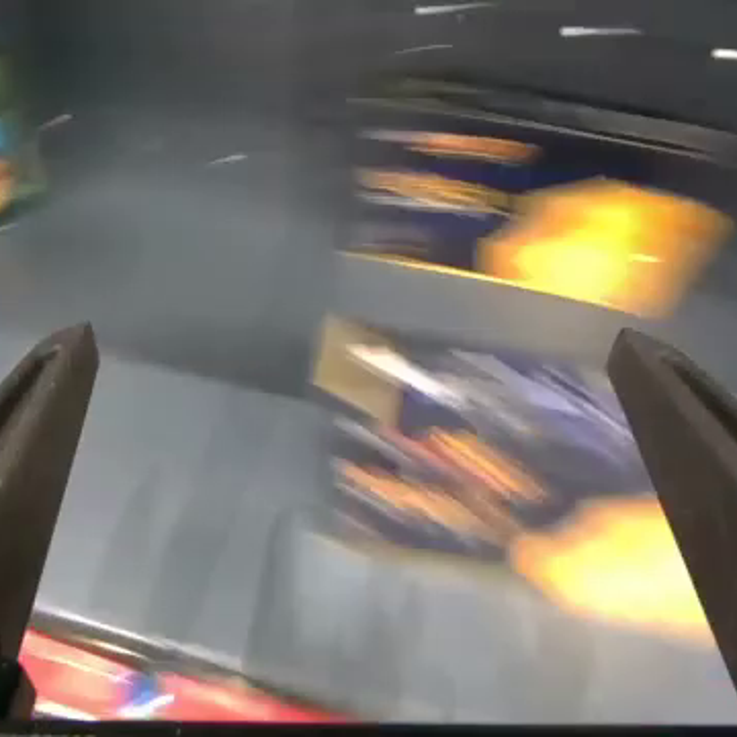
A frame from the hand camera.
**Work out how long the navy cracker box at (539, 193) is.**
Roughly 0.243 meters

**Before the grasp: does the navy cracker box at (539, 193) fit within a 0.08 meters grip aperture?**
No

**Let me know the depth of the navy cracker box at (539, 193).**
Roughly 0.429 meters

